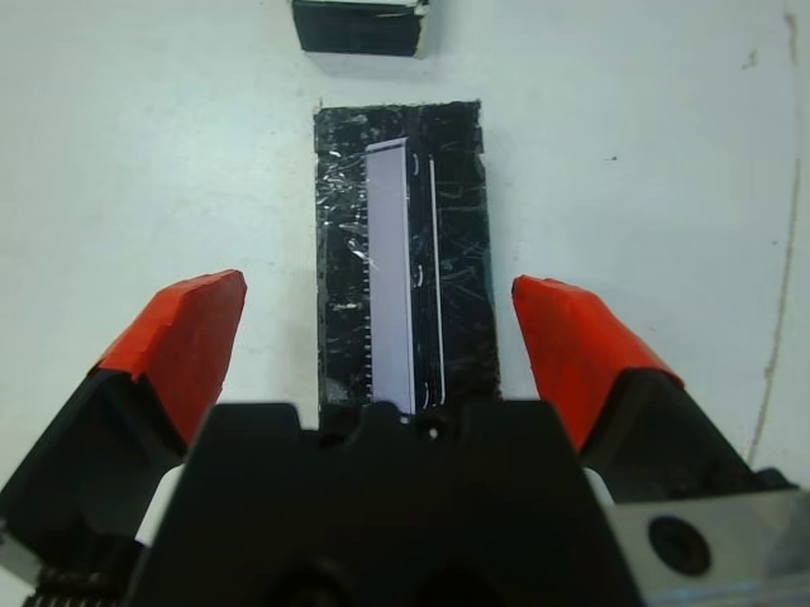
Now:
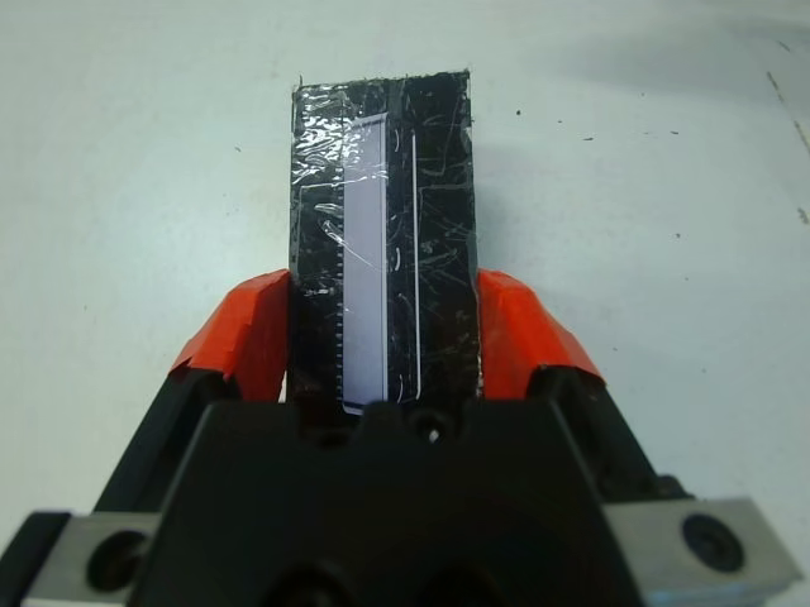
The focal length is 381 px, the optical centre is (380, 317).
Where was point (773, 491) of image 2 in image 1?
[673, 157]
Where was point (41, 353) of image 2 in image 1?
[53, 23]
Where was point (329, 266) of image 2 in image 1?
moved
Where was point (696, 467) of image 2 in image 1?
[612, 134]
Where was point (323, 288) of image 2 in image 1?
moved
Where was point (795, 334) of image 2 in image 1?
[716, 46]
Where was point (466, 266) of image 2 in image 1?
moved
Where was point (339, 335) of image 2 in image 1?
moved
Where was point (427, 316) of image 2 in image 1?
moved
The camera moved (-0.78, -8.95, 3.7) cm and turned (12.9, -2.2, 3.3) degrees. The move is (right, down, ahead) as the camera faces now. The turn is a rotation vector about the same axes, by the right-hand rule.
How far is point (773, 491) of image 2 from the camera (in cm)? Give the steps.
In image 1: (673, 157)
Lens distortion: too large to triangulate
Depth ≈ 11.5 cm
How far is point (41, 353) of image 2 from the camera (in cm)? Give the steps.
In image 1: (53, 23)
Lens distortion: too large to triangulate
Depth ≈ 13.9 cm
